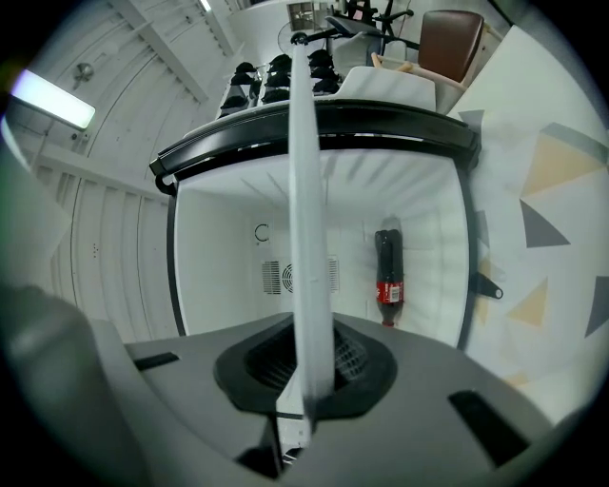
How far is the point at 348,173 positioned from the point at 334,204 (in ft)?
0.37

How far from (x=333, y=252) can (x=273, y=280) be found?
0.17 meters

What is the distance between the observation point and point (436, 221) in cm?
18.3

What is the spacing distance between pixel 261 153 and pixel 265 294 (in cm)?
32.4

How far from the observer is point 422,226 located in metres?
0.22

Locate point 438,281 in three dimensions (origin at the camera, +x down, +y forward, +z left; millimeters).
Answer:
(61, 180, -210)

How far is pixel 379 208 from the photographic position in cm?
30.2

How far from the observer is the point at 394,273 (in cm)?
27.8

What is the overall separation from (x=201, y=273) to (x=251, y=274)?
0.16m

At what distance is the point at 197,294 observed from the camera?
7.72 inches

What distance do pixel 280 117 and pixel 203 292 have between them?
0.28m

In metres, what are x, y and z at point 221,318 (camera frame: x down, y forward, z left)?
(0.146, 0.238, 0.168)

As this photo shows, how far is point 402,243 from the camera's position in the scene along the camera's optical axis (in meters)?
0.28

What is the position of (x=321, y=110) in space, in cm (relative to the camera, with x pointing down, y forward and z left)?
(-13.4, 11.5, -1.4)

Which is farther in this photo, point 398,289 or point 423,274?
point 398,289

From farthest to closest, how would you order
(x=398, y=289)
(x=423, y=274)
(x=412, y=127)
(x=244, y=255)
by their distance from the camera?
(x=244, y=255) → (x=398, y=289) → (x=423, y=274) → (x=412, y=127)

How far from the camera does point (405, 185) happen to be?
0.20 meters

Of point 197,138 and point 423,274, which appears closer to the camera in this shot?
point 197,138

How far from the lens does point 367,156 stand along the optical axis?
0.15m

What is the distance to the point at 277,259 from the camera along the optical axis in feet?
1.17

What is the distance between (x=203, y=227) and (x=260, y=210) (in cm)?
13.6

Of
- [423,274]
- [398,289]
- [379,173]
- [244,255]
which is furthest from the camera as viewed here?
[244,255]

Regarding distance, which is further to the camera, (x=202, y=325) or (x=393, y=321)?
(x=393, y=321)
